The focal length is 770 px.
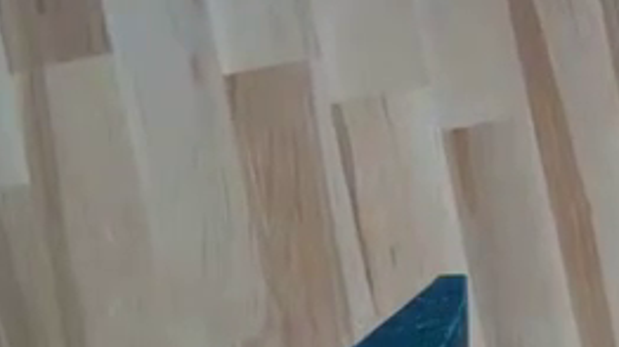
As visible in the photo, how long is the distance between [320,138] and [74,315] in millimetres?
130

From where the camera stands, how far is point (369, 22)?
14.18 inches

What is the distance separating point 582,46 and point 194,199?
192mm

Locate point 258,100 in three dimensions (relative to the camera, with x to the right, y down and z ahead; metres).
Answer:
(-0.021, -0.033, 0.364)

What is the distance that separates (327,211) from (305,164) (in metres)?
0.023

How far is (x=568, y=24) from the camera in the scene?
1.151 ft

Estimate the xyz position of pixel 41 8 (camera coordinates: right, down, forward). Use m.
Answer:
(-0.113, -0.072, 0.374)

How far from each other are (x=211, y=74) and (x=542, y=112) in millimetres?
152

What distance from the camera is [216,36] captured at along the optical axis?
1.203 ft

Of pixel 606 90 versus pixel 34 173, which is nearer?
pixel 606 90

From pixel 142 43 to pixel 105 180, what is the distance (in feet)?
0.206

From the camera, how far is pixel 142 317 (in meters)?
0.364

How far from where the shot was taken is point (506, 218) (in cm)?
35.0

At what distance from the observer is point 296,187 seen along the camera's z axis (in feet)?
1.182

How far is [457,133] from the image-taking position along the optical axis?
354 mm

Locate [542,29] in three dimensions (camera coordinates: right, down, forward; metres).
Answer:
(0.109, -0.069, 0.352)

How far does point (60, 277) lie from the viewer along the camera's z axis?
0.368 m

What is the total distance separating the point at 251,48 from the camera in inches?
14.36

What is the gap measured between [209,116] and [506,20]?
14.3 centimetres
